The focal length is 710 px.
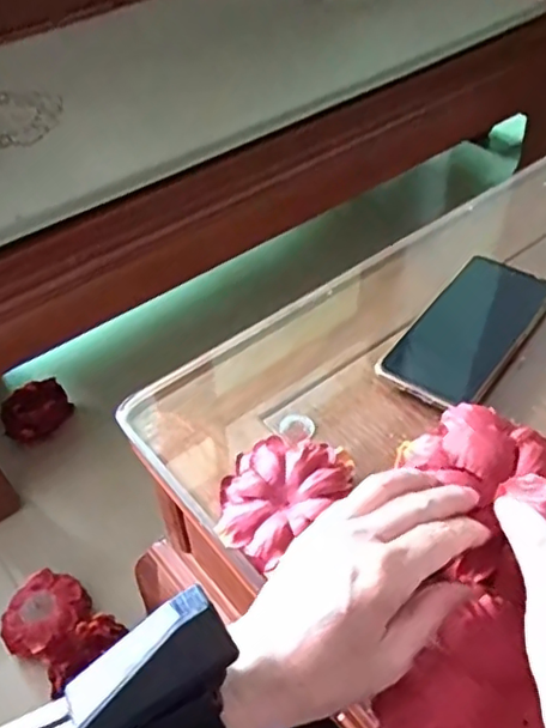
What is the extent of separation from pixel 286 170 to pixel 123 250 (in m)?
0.273

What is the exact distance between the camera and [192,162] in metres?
0.939

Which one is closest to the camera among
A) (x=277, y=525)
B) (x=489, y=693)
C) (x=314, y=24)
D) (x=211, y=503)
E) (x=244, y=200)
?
(x=489, y=693)

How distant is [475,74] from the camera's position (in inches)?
46.40

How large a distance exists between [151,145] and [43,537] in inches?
26.00

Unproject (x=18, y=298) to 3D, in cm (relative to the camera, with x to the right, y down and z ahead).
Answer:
(-30.7, -7.8, 85.5)

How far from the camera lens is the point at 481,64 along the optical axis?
1.173m

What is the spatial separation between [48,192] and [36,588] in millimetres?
567

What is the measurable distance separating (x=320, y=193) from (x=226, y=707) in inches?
36.19

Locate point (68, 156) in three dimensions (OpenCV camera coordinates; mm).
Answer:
(-297, -300, 1043)

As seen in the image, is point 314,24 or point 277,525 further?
point 314,24

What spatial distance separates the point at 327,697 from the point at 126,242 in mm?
719

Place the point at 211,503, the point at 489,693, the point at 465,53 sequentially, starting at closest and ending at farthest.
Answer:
1. the point at 489,693
2. the point at 211,503
3. the point at 465,53

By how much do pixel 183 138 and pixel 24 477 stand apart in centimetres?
69.1

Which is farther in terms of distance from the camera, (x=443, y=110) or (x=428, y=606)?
(x=443, y=110)

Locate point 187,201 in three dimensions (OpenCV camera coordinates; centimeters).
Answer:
(-11.4, -21.5, 95.3)

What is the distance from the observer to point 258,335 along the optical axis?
0.556 metres

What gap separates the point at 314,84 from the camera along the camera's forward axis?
1445mm

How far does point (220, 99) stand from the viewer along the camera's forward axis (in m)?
1.414

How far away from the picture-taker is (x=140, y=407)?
1.690 feet

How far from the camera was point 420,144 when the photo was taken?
3.937 feet

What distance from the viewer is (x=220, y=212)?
98.6 centimetres

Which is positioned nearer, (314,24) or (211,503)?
(211,503)
